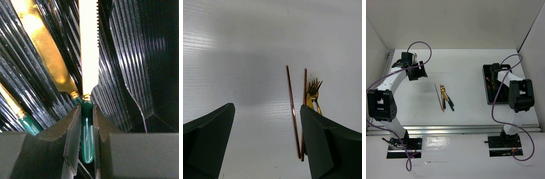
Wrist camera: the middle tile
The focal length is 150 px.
The straight-line distance between the gripper tips and the gold fork located at x=313, y=89 is 0.175 m.
